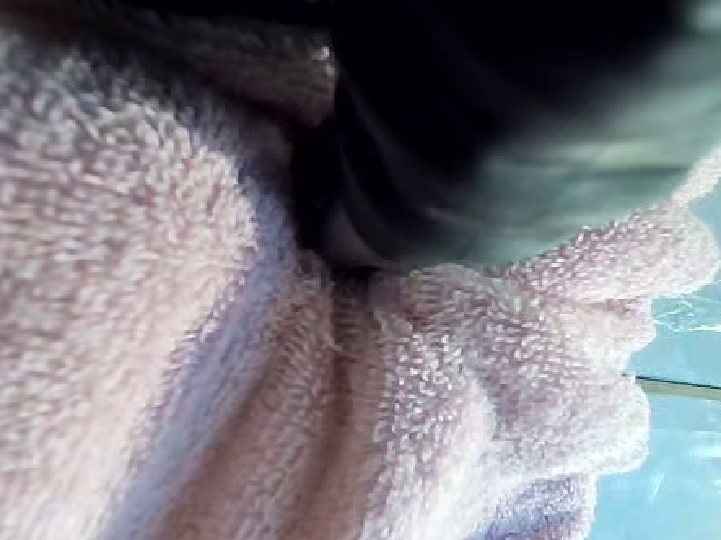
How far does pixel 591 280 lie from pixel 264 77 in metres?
0.07

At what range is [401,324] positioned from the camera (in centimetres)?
8.1

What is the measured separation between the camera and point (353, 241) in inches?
2.94

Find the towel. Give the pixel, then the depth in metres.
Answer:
(51, 379), 0.070 metres

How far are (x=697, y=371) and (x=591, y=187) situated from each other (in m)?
0.20

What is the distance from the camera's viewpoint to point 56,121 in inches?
2.68

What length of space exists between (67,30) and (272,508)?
81 mm

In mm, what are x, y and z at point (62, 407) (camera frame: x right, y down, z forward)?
(-44, 20, 71)

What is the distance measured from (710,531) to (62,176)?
31.1 cm

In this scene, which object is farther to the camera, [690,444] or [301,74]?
[690,444]

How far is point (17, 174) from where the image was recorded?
0.07 m

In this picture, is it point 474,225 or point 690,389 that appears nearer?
point 474,225

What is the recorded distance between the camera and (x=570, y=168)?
72mm

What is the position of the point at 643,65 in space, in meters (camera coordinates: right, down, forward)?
(0.030, -0.021, 0.052)

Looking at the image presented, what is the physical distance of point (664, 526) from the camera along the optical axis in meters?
0.23

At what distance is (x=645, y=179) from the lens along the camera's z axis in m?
0.07

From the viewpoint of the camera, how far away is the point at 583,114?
59 millimetres
